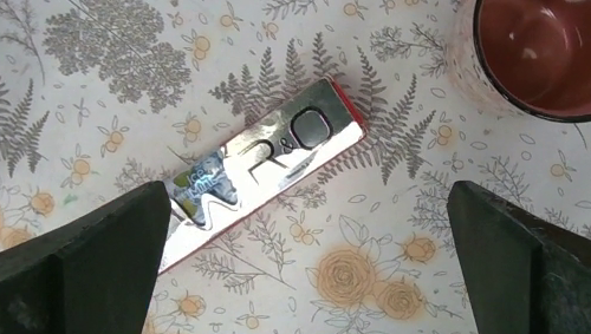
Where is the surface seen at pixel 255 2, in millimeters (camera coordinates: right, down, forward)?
(-28, -116, 356)

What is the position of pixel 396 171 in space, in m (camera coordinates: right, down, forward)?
(0.070, 0.003, 0.355)

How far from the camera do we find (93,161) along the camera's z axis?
39.0cm

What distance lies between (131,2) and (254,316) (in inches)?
9.75

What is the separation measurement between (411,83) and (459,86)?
3.1 centimetres

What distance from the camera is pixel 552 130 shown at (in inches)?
13.18

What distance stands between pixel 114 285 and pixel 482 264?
0.084 m

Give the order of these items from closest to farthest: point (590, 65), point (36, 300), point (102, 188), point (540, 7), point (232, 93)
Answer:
point (36, 300), point (590, 65), point (540, 7), point (232, 93), point (102, 188)

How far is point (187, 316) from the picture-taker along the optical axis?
1.289 feet

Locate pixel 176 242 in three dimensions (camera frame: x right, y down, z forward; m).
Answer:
(-0.078, 0.049, 0.342)

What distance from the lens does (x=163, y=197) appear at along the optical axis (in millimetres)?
151

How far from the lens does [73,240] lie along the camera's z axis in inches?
3.93

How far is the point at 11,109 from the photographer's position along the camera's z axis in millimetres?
396

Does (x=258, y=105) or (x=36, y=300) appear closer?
(x=36, y=300)

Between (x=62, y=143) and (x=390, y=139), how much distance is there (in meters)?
0.247

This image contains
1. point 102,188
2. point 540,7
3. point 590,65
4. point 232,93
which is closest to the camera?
point 590,65

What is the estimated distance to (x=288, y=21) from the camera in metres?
0.354

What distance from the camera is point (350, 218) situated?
36.4cm

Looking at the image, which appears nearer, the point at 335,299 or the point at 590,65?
the point at 590,65

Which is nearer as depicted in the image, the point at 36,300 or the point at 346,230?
the point at 36,300

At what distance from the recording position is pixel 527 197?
0.343 metres

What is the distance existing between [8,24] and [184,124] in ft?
0.524

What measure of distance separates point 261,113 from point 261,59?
0.039 meters
